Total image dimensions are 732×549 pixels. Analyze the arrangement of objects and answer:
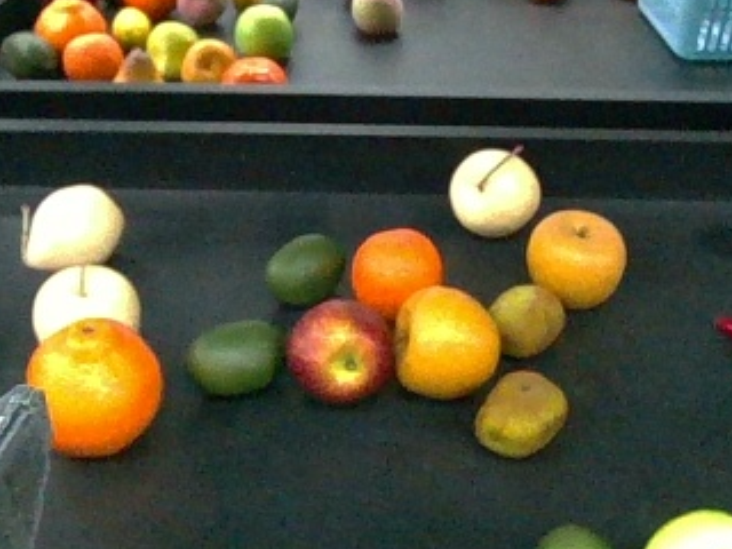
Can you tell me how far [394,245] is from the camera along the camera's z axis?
78.5cm

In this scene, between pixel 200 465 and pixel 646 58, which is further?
pixel 646 58

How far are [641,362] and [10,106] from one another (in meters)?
0.752

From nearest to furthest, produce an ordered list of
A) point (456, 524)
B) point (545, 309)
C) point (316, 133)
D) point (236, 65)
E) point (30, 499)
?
point (30, 499)
point (456, 524)
point (545, 309)
point (316, 133)
point (236, 65)

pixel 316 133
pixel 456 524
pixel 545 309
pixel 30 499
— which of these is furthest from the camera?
pixel 316 133

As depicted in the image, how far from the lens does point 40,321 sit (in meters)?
0.730

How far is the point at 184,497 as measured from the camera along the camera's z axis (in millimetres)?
642

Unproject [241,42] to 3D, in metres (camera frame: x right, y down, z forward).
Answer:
(-0.181, -0.336, 1.299)

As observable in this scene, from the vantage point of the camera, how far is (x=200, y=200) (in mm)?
982

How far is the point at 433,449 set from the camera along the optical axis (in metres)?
0.678

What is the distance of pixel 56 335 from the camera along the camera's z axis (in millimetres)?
664

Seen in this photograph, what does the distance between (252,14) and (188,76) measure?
167 mm

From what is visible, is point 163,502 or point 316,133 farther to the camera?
point 316,133

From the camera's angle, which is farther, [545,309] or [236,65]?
[236,65]

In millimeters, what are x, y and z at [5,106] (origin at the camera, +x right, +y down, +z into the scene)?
(-420, -196, 1045)

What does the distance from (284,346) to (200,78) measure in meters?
0.561

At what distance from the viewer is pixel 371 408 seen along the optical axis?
714 mm

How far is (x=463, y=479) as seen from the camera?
65.6cm

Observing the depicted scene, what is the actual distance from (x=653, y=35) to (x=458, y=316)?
87.9cm

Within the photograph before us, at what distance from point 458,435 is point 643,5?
3.419ft

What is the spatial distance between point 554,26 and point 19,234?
0.901 m

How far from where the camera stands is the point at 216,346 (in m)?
0.712

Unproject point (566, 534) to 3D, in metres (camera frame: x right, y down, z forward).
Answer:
(0.123, 0.159, 0.569)
